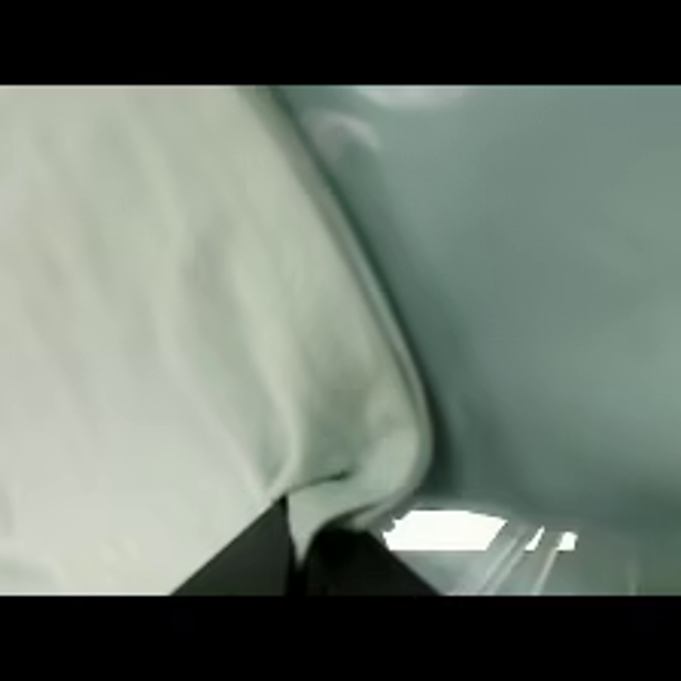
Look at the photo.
Distance of the point at 345,548 from the lens? Use a full sentence. -> The distance between the lens and the point at 345,548 is 6.0 inches.
From where this photo was taken, how far away is the point at 348,570? Use a full sentence. -> Judging by eye, the point at 348,570 is 5.6 inches from the camera.
How far away from the viewer does the point at 241,557 sit? Use a full sentence. -> The z-distance from the camera to the point at 241,557 is 5.8 inches.
distance the point at 348,570 and the point at 241,557
Reply in plain English. -> Straight-line distance, the point at 348,570 to the point at 241,557: 0.9 inches.
